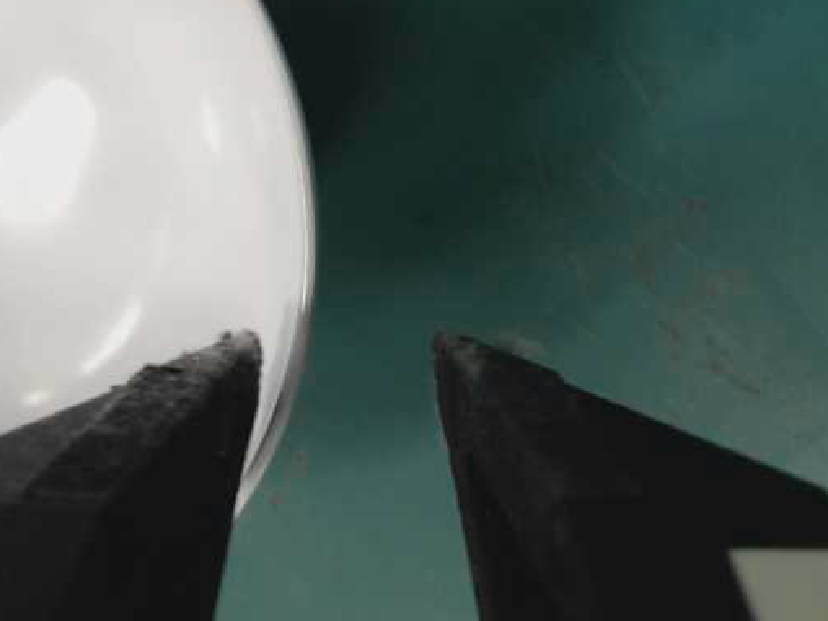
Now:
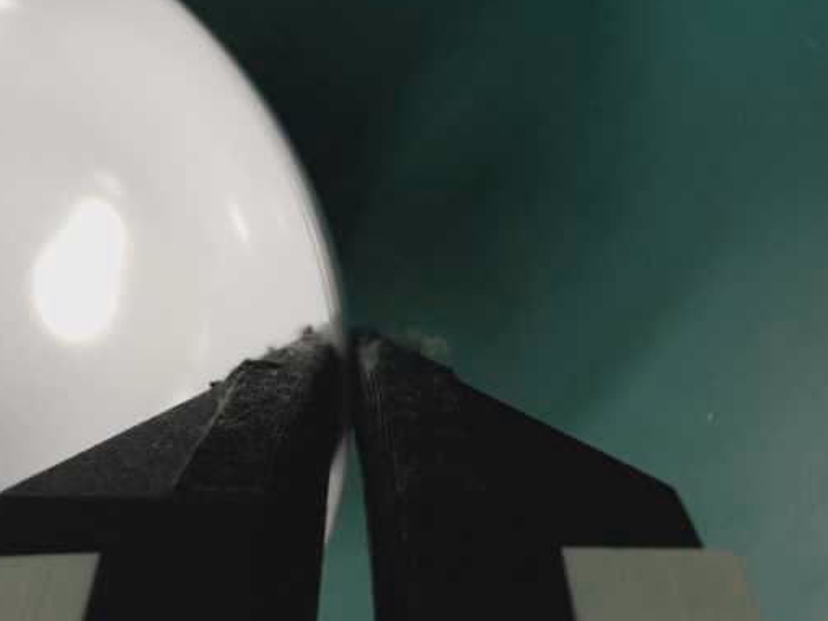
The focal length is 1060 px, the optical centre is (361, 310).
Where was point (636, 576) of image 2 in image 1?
on the gripper
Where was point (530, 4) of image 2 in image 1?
out of view
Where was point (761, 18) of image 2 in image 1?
out of view
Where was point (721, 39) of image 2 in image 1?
out of view
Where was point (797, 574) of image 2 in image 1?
out of view
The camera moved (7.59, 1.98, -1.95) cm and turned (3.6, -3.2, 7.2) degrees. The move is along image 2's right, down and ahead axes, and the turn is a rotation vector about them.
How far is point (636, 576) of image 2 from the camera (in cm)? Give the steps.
Match in image 1: it moves with the camera, so can't triangulate
Depth by eye ≈ 7.8 cm
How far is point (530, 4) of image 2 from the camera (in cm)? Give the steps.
Match in image 1: out of view, so can't triangulate
Depth by eye ≈ 21.0 cm
